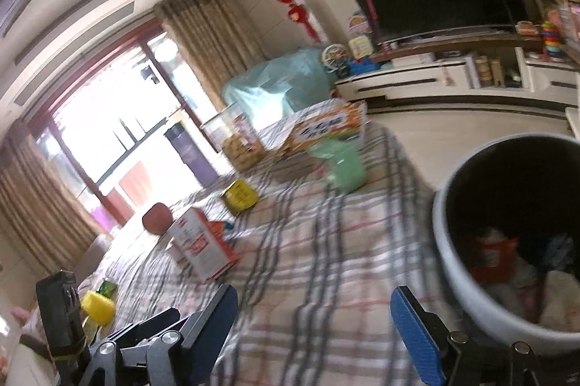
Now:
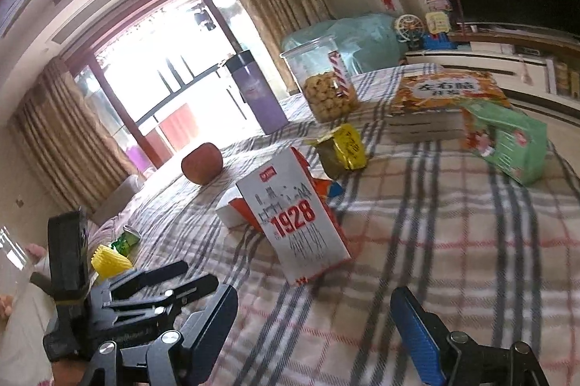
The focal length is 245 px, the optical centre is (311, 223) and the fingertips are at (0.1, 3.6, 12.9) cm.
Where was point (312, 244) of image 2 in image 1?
[210, 258]
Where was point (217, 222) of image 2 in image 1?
[170, 259]
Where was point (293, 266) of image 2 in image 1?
[202, 272]
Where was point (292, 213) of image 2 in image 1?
[197, 242]
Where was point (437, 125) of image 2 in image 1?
[303, 163]
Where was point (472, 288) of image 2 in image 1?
[297, 267]
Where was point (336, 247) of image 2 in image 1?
[221, 257]
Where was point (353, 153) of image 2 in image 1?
[243, 199]
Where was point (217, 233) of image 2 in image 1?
[170, 267]
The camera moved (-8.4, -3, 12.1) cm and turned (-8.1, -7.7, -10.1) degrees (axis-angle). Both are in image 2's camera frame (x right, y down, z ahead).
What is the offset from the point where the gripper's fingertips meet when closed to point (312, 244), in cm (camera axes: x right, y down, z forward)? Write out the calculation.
In image 1: (210, 258)
Lens distortion: too large to triangulate
Depth by eye ~ 16.0 cm
Right of the camera = (x - centre x) * depth / focal length = (312 - 311) * 16.0 / 245 = 0.1 cm
Down from the camera = (y - centre y) * depth / focal length = (244 - 223) * 16.0 / 245 = 1.4 cm
Offset = (right, down, depth) - fingertips = (0.1, 1.4, 16.0) - (0.1, 3.6, 12.9) = (0.0, -2.2, 3.1) cm
Between the fingers? no
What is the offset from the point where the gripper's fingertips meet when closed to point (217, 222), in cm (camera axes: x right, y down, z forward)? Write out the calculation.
In image 1: (170, 259)
Lens distortion: too large to triangulate
Depth by eye ~ 30.3 cm
Right of the camera ~ -12.2 cm
Down from the camera ~ -0.1 cm
Offset = (right, down, depth) - fingertips = (-12.2, -0.1, 30.3) - (0.1, 3.6, 12.9) = (-12.3, -3.7, 17.4) cm
Between the fingers? no
